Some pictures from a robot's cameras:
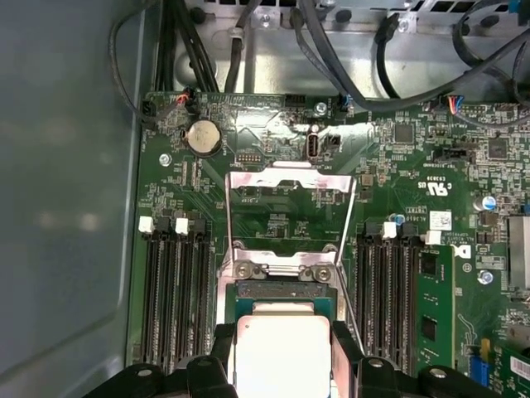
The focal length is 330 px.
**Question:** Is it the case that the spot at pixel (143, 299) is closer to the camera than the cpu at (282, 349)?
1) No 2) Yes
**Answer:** 1

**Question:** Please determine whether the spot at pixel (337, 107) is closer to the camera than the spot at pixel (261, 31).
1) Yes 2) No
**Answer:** 1

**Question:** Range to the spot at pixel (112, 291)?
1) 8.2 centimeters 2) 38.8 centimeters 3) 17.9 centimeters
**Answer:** 3

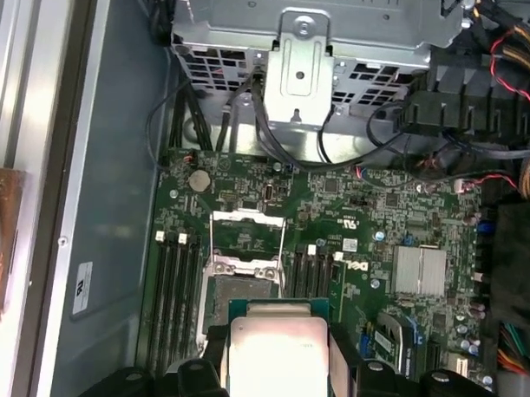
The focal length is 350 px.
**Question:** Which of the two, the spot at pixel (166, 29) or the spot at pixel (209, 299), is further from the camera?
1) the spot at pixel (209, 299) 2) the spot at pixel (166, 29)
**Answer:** 1

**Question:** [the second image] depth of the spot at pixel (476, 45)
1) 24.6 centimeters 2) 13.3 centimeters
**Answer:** 1

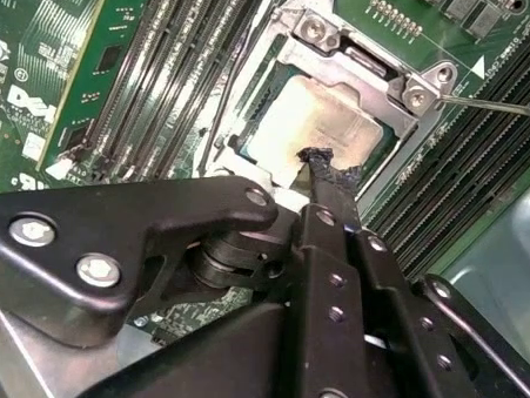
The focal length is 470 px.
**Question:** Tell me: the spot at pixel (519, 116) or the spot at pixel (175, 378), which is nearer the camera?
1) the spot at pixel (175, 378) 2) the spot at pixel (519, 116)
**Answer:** 1

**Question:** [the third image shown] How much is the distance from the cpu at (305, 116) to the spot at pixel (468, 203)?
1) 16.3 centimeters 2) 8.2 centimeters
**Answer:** 2

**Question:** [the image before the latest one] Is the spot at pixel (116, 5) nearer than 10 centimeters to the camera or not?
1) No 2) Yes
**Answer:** 1

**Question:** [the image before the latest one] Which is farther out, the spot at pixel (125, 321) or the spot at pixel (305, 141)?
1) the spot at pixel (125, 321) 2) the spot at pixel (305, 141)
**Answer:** 2

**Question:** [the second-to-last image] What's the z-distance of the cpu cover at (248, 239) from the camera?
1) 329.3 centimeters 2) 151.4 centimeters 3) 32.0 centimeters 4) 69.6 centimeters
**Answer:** 3

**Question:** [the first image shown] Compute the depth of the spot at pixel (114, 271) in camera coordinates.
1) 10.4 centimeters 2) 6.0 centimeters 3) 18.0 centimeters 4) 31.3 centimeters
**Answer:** 3

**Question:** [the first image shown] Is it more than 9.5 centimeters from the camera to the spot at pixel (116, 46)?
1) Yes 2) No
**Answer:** 1

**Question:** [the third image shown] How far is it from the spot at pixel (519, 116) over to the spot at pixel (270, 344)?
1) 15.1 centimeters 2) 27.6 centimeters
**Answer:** 1

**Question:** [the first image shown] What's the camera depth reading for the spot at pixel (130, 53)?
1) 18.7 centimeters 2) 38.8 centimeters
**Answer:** 1

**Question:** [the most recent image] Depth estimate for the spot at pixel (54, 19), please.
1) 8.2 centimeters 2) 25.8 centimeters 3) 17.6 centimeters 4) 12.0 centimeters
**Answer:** 3

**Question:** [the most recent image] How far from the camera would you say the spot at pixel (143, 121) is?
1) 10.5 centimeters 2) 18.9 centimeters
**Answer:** 2

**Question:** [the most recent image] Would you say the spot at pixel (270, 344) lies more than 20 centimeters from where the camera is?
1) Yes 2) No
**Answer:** 2

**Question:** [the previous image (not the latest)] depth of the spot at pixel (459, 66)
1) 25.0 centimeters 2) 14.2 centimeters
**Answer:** 1

